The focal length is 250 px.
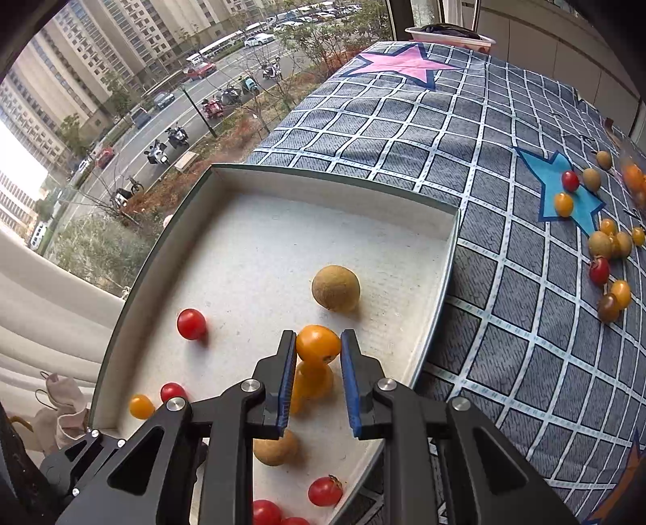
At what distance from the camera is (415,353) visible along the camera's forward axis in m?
0.124

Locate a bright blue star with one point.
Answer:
(581, 201)

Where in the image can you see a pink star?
[408, 62]

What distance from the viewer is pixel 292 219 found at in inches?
7.36

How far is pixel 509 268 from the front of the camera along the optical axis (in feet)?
0.430

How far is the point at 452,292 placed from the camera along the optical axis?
13.8 centimetres

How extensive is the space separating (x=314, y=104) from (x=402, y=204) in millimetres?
219

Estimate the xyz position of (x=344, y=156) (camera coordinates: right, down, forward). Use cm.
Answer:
(2.5, -10.8, 20.5)

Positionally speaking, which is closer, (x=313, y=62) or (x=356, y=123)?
(x=356, y=123)

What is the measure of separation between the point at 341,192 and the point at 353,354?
0.111m

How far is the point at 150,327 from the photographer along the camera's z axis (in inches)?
7.22

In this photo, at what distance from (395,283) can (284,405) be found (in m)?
0.102

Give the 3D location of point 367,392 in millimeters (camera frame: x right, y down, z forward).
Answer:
(17, 39, 75)

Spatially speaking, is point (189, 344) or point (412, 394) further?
point (189, 344)

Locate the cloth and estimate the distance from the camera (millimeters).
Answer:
(505,323), 120 millimeters

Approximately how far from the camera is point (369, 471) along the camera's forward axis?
85 mm

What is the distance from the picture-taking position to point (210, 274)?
187 mm

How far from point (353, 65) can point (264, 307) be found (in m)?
0.420

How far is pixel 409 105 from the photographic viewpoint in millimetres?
219

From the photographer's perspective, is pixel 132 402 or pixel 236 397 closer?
pixel 236 397
